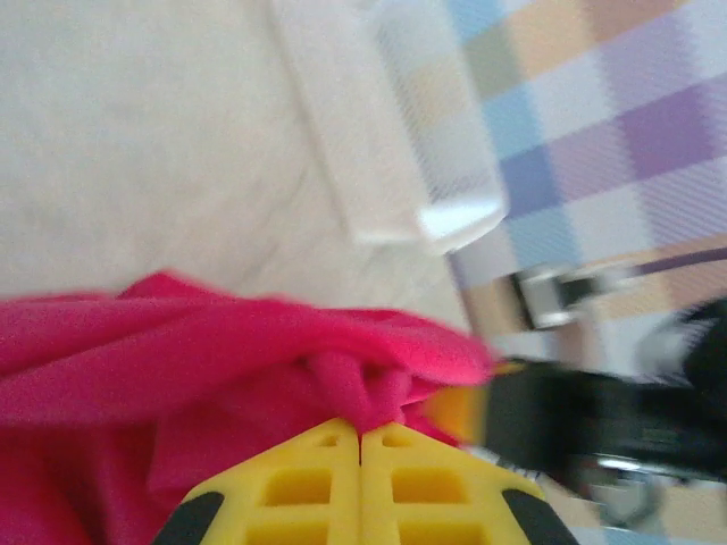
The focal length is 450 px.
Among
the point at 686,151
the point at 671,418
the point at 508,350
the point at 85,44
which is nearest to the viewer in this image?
the point at 671,418

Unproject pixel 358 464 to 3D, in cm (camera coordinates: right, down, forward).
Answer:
(0.0, 3.0, 7.1)

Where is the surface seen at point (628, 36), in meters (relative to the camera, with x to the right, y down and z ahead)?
(0.323, -0.282, 0.525)

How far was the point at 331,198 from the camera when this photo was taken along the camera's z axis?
0.48 m

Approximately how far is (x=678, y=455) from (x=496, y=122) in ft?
1.63

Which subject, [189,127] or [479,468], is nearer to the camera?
[479,468]

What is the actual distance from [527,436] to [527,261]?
45.7 cm

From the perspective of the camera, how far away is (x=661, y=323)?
588 millimetres

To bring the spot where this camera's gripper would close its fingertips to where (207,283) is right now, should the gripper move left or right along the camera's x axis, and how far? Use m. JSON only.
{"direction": "left", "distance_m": 0.116}

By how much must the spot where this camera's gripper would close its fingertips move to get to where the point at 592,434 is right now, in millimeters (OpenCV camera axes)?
(122, 48, 137)

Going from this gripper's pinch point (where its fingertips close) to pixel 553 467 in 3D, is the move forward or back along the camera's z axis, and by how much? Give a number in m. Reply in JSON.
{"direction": "forward", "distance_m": 0.154}

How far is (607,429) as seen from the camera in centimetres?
22.8

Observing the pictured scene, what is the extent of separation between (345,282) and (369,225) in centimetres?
6.5

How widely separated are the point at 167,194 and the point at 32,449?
191mm

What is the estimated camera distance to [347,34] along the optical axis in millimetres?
566

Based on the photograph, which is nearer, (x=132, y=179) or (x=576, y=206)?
(x=132, y=179)

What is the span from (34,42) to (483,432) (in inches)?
14.44

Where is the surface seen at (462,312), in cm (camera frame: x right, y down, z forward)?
(15.8, 5.8, 66.5)

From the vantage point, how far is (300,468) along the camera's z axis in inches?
2.76

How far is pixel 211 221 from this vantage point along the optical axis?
359mm

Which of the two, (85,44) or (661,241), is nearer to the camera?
(85,44)

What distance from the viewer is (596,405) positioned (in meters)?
0.24

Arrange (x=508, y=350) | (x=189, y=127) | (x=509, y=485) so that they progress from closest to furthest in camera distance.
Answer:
(x=509, y=485) → (x=189, y=127) → (x=508, y=350)

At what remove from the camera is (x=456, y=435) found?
0.810ft

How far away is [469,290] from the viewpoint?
72.8 centimetres

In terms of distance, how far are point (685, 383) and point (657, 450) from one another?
0.139ft

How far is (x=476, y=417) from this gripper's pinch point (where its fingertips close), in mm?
173
